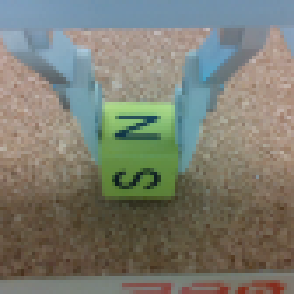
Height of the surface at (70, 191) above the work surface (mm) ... 0
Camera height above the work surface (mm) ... 164
